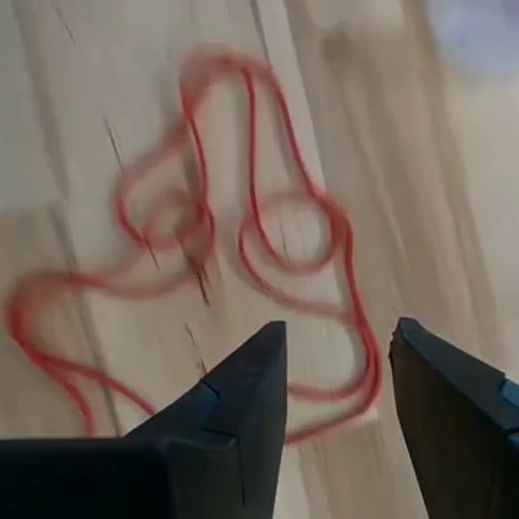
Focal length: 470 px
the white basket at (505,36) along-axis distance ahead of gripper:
106 mm
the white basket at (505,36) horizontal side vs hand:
right
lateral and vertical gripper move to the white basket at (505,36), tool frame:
right 69 mm, then up 74 mm
